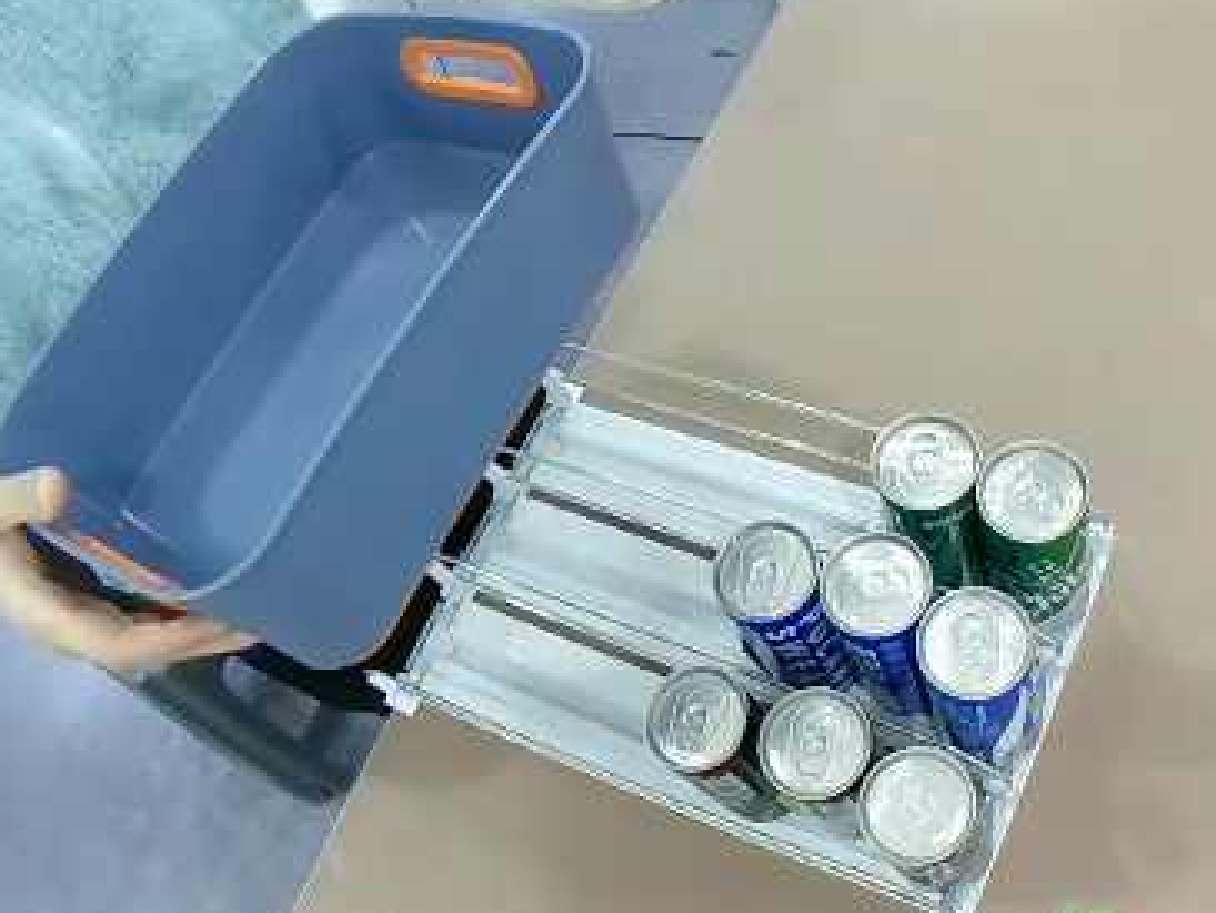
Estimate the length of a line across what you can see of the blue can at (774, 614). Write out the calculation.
True size ≈ 3.8 cm
Edge pixels: (741, 626), (820, 599)
Apparent size = √((820 − 741)² + (626 − 599)²) = 83 px
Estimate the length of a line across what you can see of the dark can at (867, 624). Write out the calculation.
True size ≈ 3.7 cm
Edge pixels: (834, 624), (917, 624)
Apparent size = 917 − 834 = 83 px
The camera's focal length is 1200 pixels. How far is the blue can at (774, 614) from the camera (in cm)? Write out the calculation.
Depth = focal length × true size ÷ apparent size = 1200 × 3.8 ÷ 83 = 54.9 cm
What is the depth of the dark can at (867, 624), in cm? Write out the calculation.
Depth = focal length × true size ÷ apparent size = 1200 × 3.7 ÷ 83 = 53.5 cm
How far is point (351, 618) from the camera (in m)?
0.493
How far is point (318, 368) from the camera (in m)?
0.604
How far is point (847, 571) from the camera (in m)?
0.541
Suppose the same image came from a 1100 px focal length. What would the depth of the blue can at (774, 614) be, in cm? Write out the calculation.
Depth = focal length × true size ÷ apparent size = 1100 × 3.8 ÷ 83 = 50.4 cm
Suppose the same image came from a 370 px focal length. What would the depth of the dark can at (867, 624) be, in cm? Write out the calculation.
Depth = focal length × true size ÷ apparent size = 370 × 3.7 ÷ 83 = 16.5 cm
